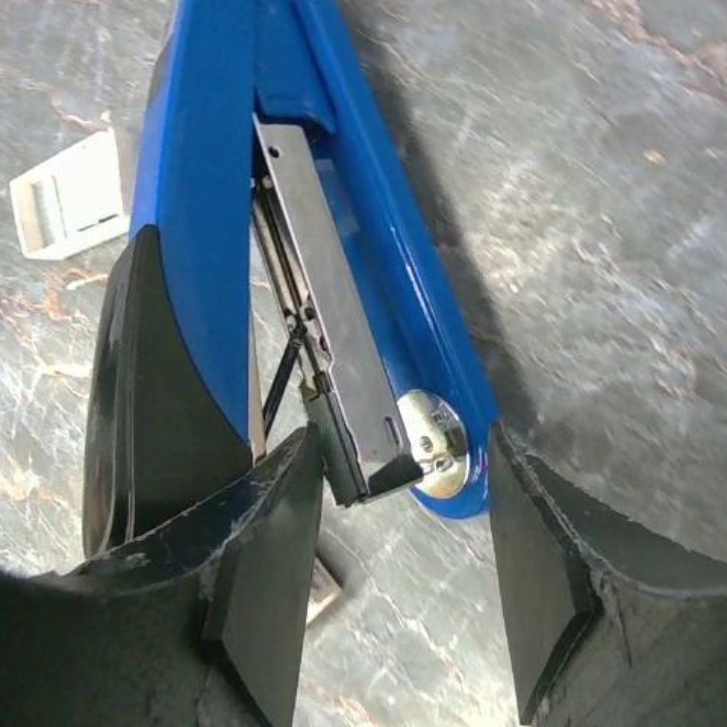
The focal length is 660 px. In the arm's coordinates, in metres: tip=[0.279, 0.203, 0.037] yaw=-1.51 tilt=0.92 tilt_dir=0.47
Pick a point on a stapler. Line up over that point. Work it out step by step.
Stapler: pixel (270, 165)
Spot straight below the gripper: (404, 439)
Gap right in the image: about -0.030 m
Gap up in the image: about 0.062 m
Image right, in the arm's axes = (cos(yaw), sin(yaw)) = (cos(-1.51), sin(-1.51)) = (0.061, -0.998)
Image up, in the arm's axes = (-sin(yaw), cos(yaw)) = (0.998, 0.061)
Move = gap right * image right + gap up * image up = -0.030 * (0.061, -0.998) + 0.062 * (0.998, 0.061) = (0.060, 0.034) m
Goal = tip + move = (0.279, 0.203) + (0.060, 0.034) = (0.339, 0.237) m
Distance to move = sqrt(0.060^2 + 0.034^2) = 0.069 m
Lined up to begin with (within 0.02 m)? 0.069 >= 0.02, so no
